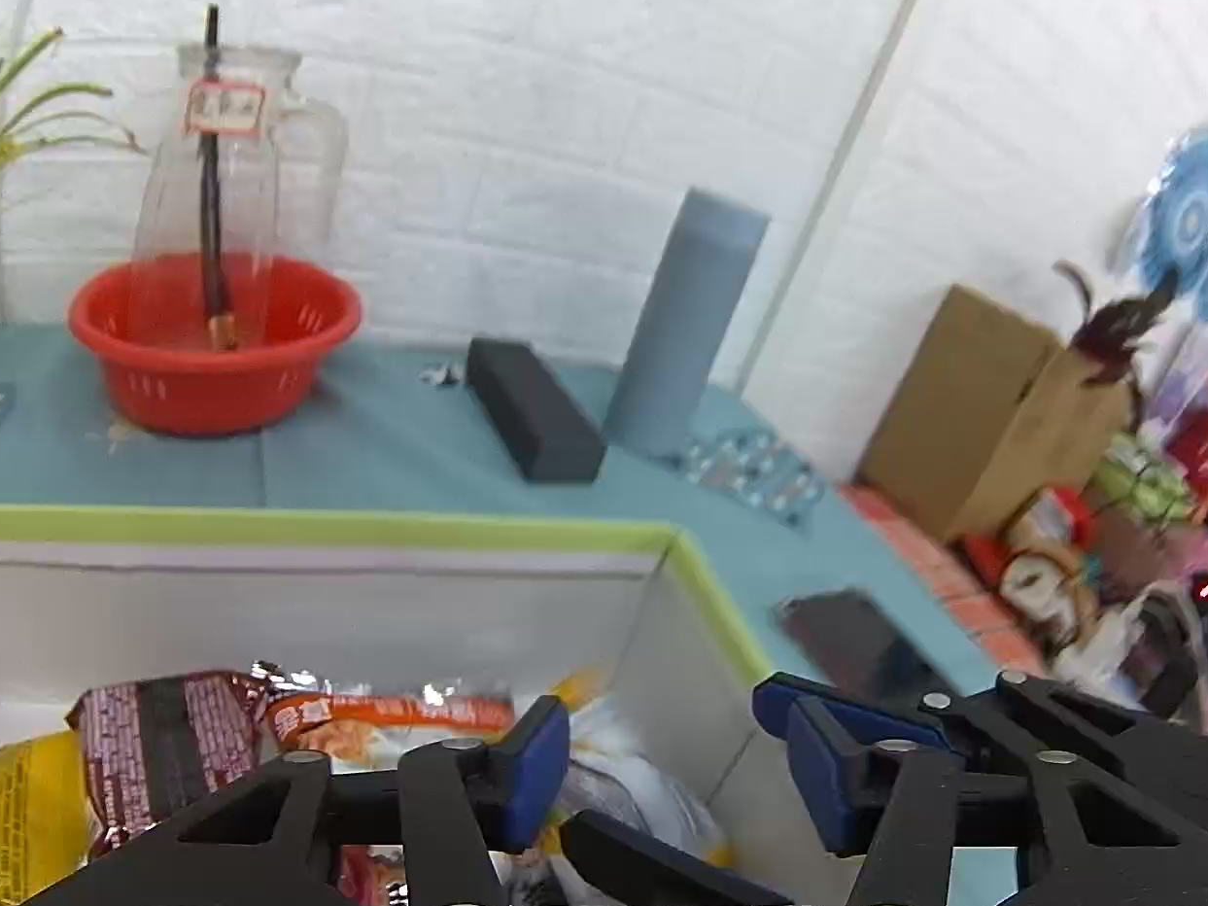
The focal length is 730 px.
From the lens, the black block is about 422 millimetres away.
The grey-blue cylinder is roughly 58 millimetres across.
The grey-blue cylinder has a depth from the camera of 434 millimetres.
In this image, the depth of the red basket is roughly 308 millimetres.
